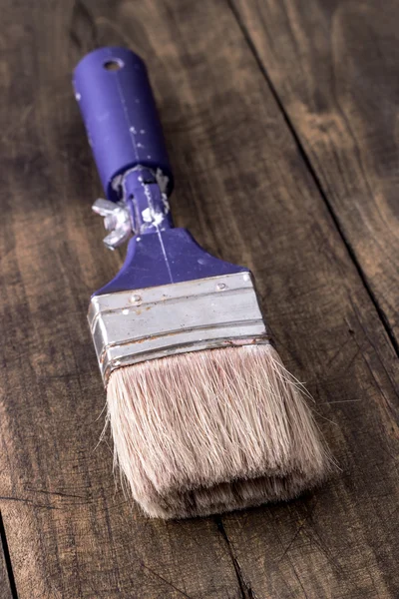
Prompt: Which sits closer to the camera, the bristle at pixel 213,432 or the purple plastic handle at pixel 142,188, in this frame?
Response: The bristle

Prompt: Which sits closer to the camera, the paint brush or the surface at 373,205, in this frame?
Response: The paint brush

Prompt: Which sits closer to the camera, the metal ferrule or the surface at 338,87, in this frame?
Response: The metal ferrule

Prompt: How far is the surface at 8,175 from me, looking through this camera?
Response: 0.544 metres

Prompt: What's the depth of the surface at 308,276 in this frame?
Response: 0.506 metres

